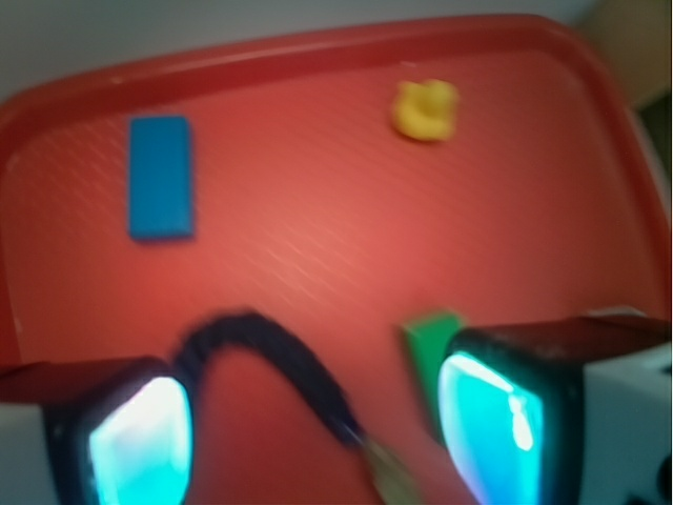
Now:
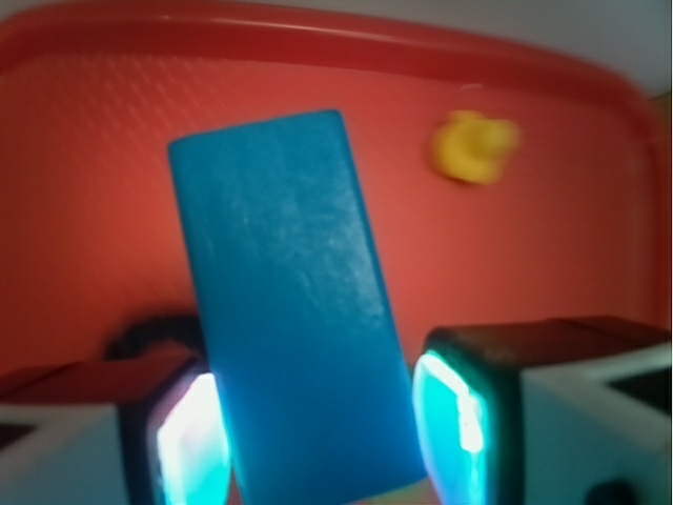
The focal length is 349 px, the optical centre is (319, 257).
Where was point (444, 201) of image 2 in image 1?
[414, 161]
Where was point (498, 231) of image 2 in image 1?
[466, 177]
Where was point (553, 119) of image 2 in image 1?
[489, 77]
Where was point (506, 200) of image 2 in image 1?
[466, 150]
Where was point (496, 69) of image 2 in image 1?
[431, 48]
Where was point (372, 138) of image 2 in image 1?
[344, 123]
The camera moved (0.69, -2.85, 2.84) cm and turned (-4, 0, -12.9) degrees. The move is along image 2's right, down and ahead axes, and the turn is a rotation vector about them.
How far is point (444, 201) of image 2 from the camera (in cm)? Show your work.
In image 1: (414, 161)
Lens distortion: small
Without the rotation = (414, 161) rotated by (4, 0, 12.9) degrees = (438, 159)
Parallax in y = 159 − 201 = -42 px
Pixels from centre = 159 − 257 = -98 px
Depth = (focal length × move down − pixels from centre × move ahead) / parallax = (349 × (-2.85) − (-98) × 2.84) / (-42) = (-994.65 − (-278.32)) / (-42) = -716.33 / (-42) = 17.1 cm
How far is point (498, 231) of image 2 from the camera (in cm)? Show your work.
In image 1: (466, 177)
Lens distortion: small
Without the rotation = (466, 177) rotated by (4, 0, 12.9) degrees = (485, 187)
Parallax in y = 187 − 231 = -44 px
Pixels from centre = 187 − 257 = -70 px
Depth = (focal length × move down − pixels from centre × move ahead) / parallax = (349 × (-2.85) − (-70) × 2.84) / (-44) = (-994.65 − (-198.8)) / (-44) = -795.85 / (-44) = 18.1 cm
